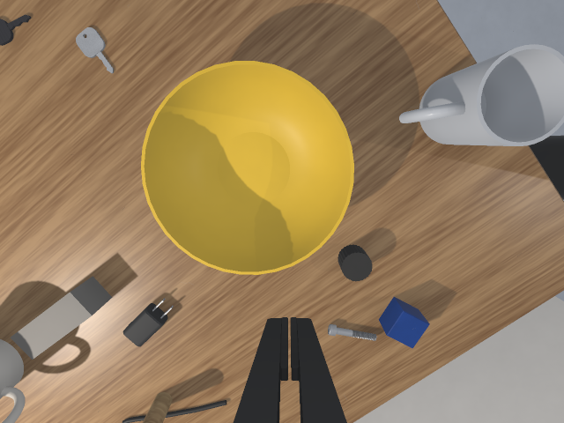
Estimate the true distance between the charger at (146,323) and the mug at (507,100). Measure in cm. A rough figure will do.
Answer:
43
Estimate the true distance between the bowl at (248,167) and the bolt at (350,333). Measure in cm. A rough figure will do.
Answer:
22
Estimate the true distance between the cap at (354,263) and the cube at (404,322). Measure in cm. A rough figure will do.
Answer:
9
